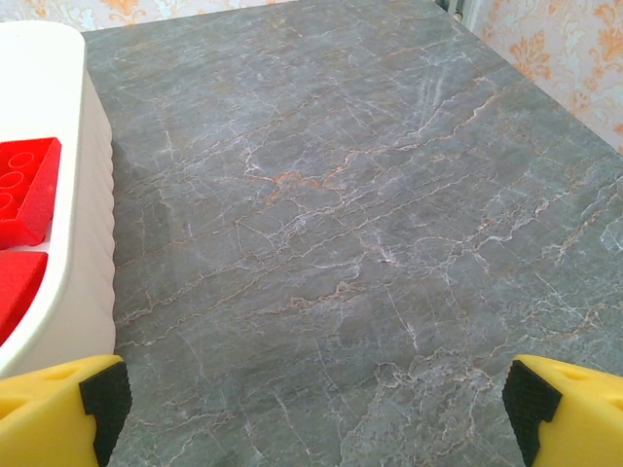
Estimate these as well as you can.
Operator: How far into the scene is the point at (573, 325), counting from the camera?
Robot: About 0.166 meters
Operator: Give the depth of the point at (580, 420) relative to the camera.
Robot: About 0.069 meters
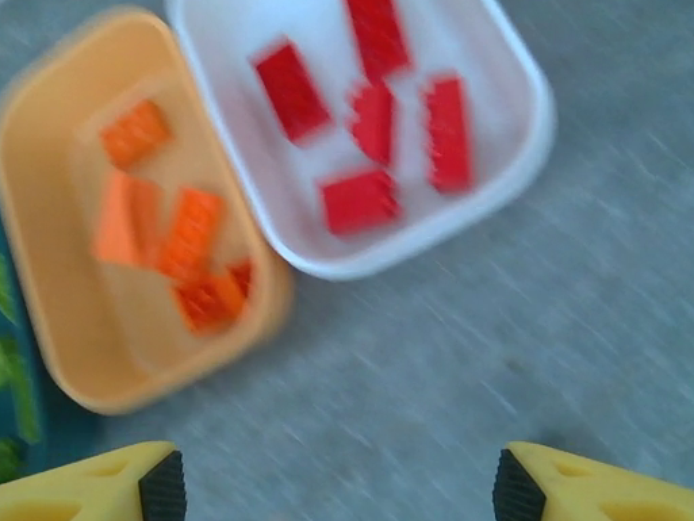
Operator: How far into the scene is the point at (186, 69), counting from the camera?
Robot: About 0.321 meters
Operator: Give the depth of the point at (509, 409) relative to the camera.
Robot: About 0.303 meters
